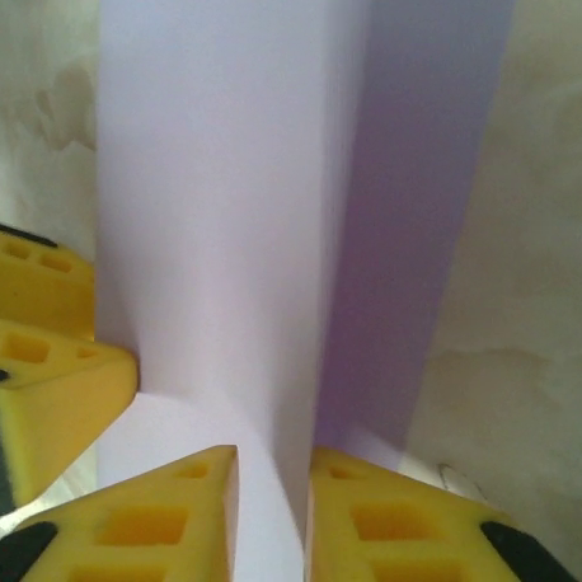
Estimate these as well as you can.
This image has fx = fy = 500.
Q1. What distance lies between the thin lilac paper sheet located at (230, 201) and the tips of the gripper, in metres? No need to be exact. Leave out the unit.
A1. 0.05

